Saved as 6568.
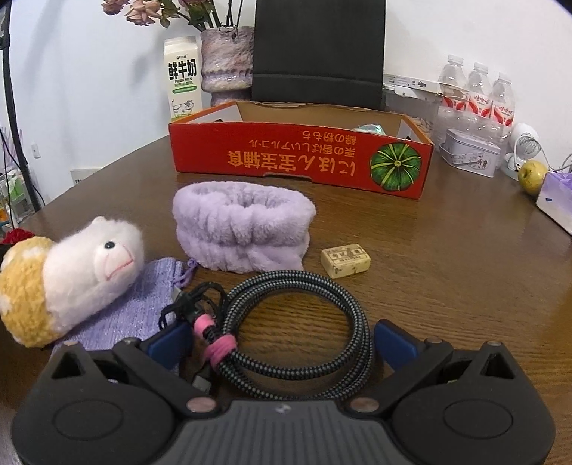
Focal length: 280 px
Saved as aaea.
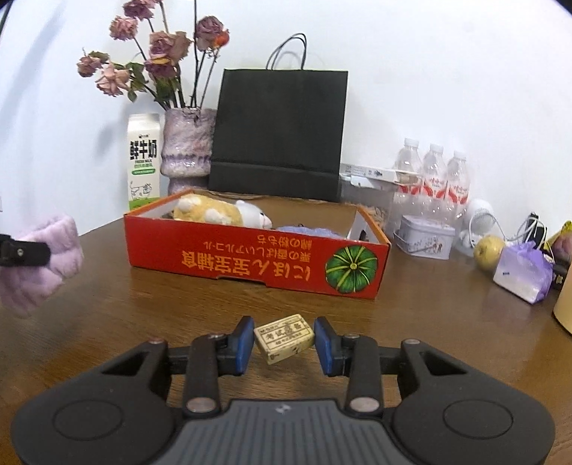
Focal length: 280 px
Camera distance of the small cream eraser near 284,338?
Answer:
13.7 cm
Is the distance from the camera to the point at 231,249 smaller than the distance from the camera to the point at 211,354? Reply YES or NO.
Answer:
NO
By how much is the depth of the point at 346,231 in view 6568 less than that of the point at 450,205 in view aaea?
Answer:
29.2 cm
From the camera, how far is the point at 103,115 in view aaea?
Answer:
65.3 cm
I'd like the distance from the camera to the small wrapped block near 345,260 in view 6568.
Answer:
19.0 cm
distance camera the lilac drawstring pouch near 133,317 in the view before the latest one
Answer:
15.1 cm
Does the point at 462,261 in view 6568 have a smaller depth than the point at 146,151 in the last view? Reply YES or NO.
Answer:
YES
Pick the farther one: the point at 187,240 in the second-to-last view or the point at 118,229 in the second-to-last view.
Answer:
the point at 187,240 in the second-to-last view
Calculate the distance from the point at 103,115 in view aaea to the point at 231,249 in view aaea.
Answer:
71.0 cm
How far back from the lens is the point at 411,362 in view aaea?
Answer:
7.1 cm
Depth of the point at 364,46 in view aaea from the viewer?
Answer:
51.7 cm
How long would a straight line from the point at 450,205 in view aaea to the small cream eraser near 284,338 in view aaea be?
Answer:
54.9 cm
